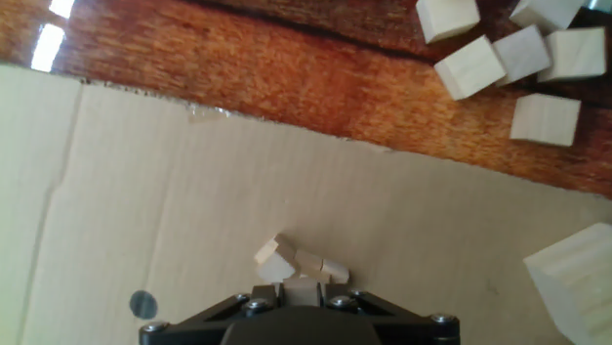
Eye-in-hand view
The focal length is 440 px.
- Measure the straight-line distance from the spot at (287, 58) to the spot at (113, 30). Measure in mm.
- About 133 mm.
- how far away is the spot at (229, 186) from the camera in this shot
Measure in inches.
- About 13.0 in.
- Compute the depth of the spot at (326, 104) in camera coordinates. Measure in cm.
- About 32.8 cm.
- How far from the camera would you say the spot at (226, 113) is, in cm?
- About 32.8 cm.
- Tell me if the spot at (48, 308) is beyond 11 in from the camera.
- Yep.
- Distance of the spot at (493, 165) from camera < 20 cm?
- Nope.
